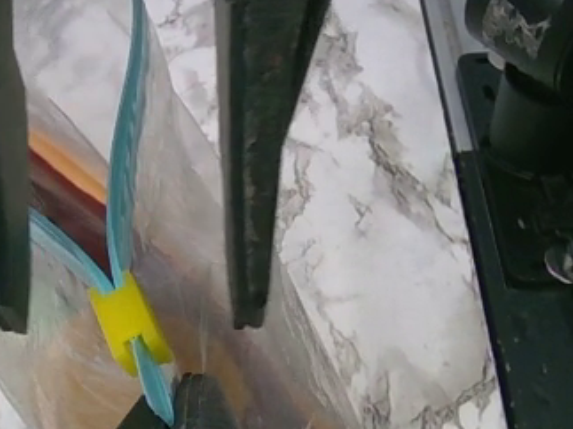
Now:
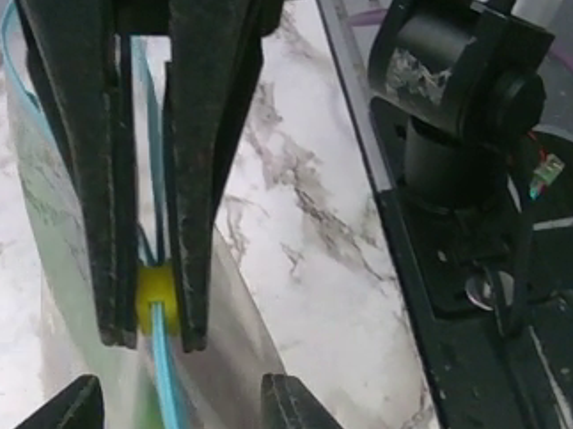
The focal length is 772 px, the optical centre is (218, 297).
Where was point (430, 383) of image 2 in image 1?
[494, 354]
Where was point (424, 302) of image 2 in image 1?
[497, 269]
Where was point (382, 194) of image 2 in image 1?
[461, 154]
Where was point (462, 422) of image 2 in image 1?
[526, 398]
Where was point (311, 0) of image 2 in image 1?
out of view
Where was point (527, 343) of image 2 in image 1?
out of view
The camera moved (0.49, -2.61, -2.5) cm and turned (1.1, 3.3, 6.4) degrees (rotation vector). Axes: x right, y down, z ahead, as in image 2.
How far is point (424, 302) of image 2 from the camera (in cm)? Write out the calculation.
In image 1: (497, 269)
Lens distortion: small
Without the rotation = (497, 269) rotated by (-1.1, -3.3, -6.4) degrees = (444, 256)
Parallax in y = 256 − 302 = -46 px
Pixels from centre = 256 − 297 = -41 px
Depth = (focal length × move down − pixels from centre × move ahead) / parallax = (772 × (-2.61) − (-41) × (-2.5)) / (-46) = (-2014.92 − 102.5) / (-46) = -2117.42 / (-46) = 46.0 cm
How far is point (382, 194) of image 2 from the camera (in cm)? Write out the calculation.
In image 1: (461, 154)
Lens distortion: small
Without the rotation = (461, 154) rotated by (-1.1, -3.3, -6.4) degrees = (396, 148)
Parallax in y = 148 − 194 = -46 px
Pixels from centre = 148 − 297 = -149 px
Depth = (focal length × move down − pixels from centre × move ahead) / parallax = (772 × (-2.61) − (-149) × (-2.5)) / (-46) = (-2014.92 − 372.5) / (-46) = -2387.42 / (-46) = 51.9 cm
